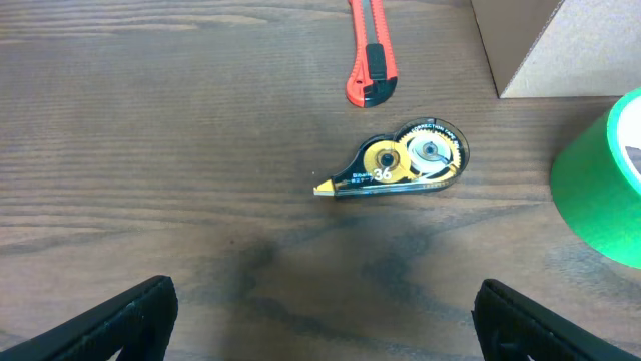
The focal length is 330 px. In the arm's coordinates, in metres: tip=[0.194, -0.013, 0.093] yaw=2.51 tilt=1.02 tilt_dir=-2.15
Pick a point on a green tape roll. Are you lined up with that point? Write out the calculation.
Green tape roll: at (595, 173)
Going straight down, the gripper lands at: (336, 337)
Error right in the picture ≈ 0.138 m
Error up in the picture ≈ 0.071 m
Picture right, in the arm's axes = (cos(yaw), sin(yaw)) = (cos(2.51), sin(2.51)) = (-0.807, 0.590)
Picture up, in the arm's axes = (-sin(yaw), cos(yaw)) = (-0.590, -0.807)
Move = error right × picture right + error up × picture up = 0.138 × (-0.807, 0.590) + 0.071 × (-0.590, -0.807) = (-0.153, 0.024) m
Goal = tip + move = (0.194, -0.013) + (-0.153, 0.024) = (0.041, 0.011) m
Distance to move = √((-0.153)² + 0.024²) = 0.155 m
Lined up (within 0.02 m)? 0.155 ≥ 0.02, so no
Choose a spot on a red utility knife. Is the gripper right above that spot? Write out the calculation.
Red utility knife: at (373, 78)
Going straight down, the gripper lands at: (336, 337)
Error right in the picture ≈ 0.031 m
Error up in the picture ≈ 0.174 m
Picture right, in the arm's axes = (cos(yaw), sin(yaw)) = (cos(2.51), sin(2.51)) = (-0.807, 0.590)
Picture up, in the arm's axes = (-sin(yaw), cos(yaw)) = (-0.590, -0.807)
Move = error right × picture right + error up × picture up = 0.031 × (-0.807, 0.590) + 0.174 × (-0.590, -0.807) = (-0.128, -0.122) m
Goal = tip + move = (0.194, -0.013) + (-0.128, -0.122) = (0.066, -0.135) m
Distance to move = √((-0.128)² + (-0.122)²) = 0.177 m
Lined up (within 0.02 m)? 0.177 ≥ 0.02, so no
